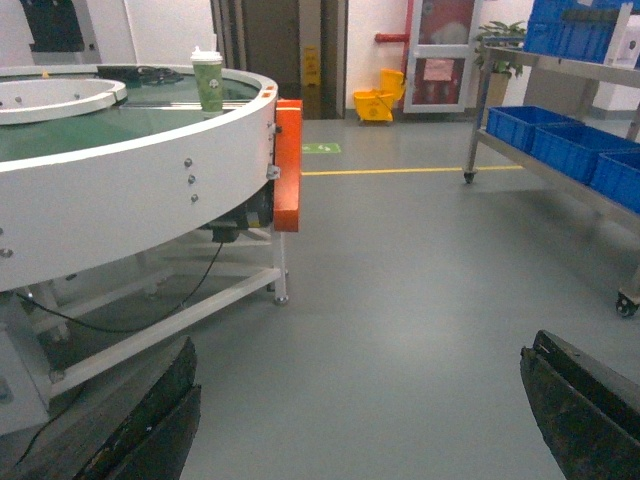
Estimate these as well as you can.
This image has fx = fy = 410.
camera range to the spot at (89, 306): 4.8 feet.
direct distance the spot at (514, 147)–the spot at (171, 395): 8.6 feet.
closer: the spot at (576, 165) or the spot at (514, 147): The spot at (576, 165).
the spot at (601, 15) depth estimate: 5.9 feet.
